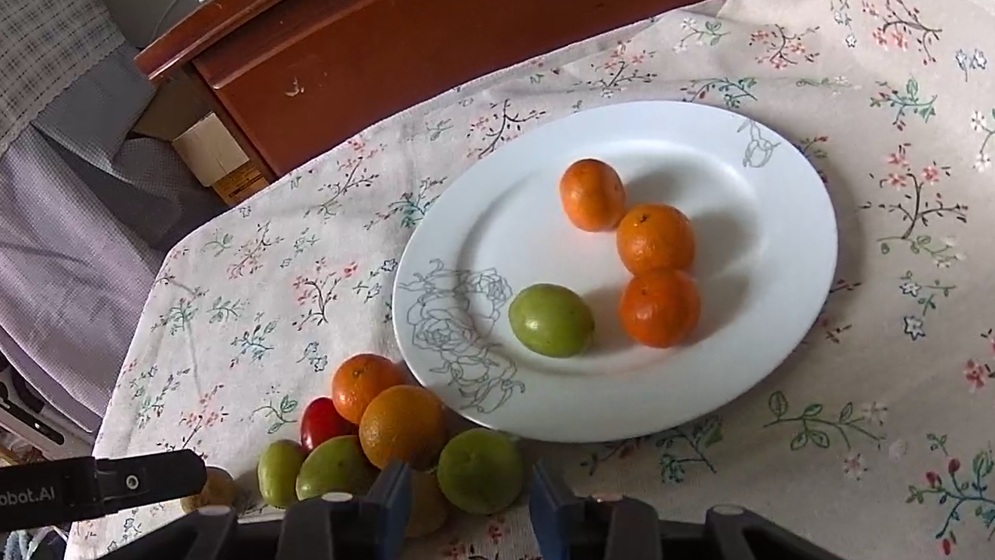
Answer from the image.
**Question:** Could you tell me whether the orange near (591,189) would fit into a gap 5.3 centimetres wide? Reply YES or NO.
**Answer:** YES.

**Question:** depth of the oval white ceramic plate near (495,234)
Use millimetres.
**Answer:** Somewhere near 282 millimetres.

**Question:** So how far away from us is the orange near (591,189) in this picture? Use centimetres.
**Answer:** 23.6 centimetres, roughly.

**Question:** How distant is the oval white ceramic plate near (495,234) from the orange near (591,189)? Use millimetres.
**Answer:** ~63 millimetres

